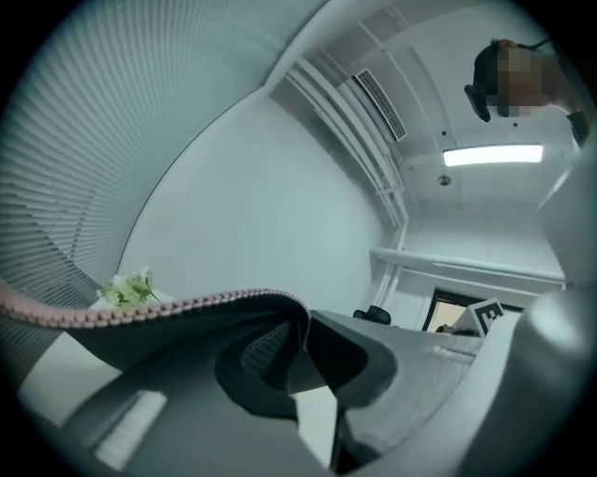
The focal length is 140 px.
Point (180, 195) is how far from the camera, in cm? Its depth is about 69.8 centimetres.
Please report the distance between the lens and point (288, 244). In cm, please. It's 118.7 centimetres away.
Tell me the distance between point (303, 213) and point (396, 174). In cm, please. Somewhere around 132.1 centimetres.
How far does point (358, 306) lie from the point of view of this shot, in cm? That's 175.7 centimetres.
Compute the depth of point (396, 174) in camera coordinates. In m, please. The camera is 1.472 metres from point (396, 174).
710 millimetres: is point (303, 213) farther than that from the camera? yep
